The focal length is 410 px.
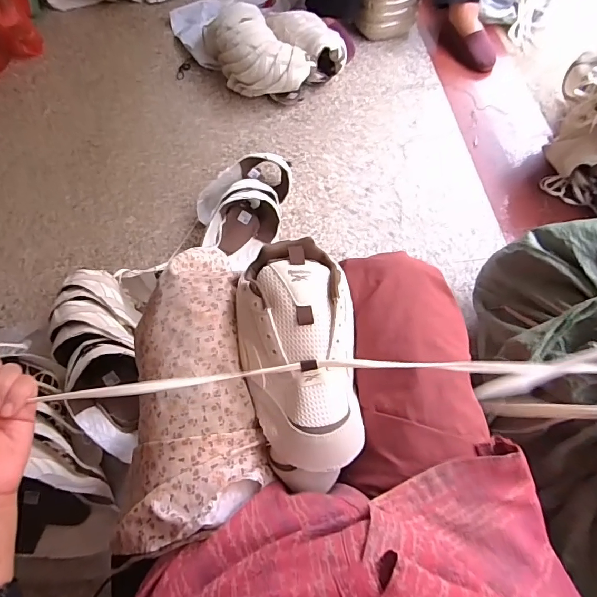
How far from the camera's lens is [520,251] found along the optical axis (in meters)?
0.73

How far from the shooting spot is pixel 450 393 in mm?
407

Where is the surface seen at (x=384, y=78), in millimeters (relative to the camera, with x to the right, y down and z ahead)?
(242, -640, 1218)

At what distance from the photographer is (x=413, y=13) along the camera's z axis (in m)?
1.26

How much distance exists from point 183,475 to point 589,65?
1.11 metres

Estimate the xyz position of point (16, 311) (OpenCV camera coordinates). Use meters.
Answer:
(-0.651, 0.030, 0.890)

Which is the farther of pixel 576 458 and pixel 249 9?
pixel 249 9

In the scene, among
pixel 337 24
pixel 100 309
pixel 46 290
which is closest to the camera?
pixel 100 309

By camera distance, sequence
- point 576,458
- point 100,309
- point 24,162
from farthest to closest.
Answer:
point 24,162 → point 100,309 → point 576,458

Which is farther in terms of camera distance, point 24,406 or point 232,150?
point 232,150

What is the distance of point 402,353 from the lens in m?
0.42

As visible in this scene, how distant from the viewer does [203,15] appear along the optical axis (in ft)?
4.29

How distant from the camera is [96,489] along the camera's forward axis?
2.185 feet

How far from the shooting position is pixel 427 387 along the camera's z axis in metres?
0.40

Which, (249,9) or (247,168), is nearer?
(247,168)

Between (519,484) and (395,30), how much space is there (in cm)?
132.6

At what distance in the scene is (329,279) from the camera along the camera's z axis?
42.6 centimetres

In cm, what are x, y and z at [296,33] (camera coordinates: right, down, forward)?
(-1.1, -73.3, 113.6)

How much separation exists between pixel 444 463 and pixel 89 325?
640mm

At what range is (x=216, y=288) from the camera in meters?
0.44

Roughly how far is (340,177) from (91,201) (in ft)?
2.12

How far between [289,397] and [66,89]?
4.307 feet

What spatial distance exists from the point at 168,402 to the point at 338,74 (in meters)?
1.14
